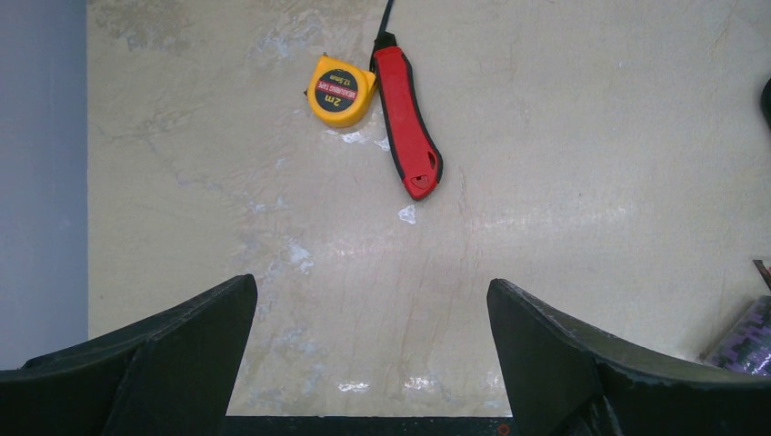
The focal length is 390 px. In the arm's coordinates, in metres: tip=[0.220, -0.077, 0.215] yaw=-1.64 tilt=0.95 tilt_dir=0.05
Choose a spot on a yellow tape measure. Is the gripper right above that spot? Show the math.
Yellow tape measure: pixel (341, 88)
Going straight down, the gripper lands at: (419, 270)
Gap right in the picture ~ -0.068 m
Gap up in the picture ~ 0.163 m
Picture right, in the arm's axes = (cos(yaw), sin(yaw)) = (cos(-1.64), sin(-1.64)) = (-0.069, -0.998)
Picture up, in the arm's axes = (-sin(yaw), cos(yaw)) = (0.998, -0.069)
Move = gap right * picture right + gap up * picture up = -0.068 * (-0.069, -0.998) + 0.163 * (0.998, -0.069) = (0.167, 0.057) m
Goal = tip + move = (0.220, -0.077) + (0.167, 0.057) = (0.387, -0.020) m
Length of the move = sqrt(0.167**2 + 0.057**2) = 0.176 m
Lined up (within 0.02 m)? 0.176 >= 0.02, so no
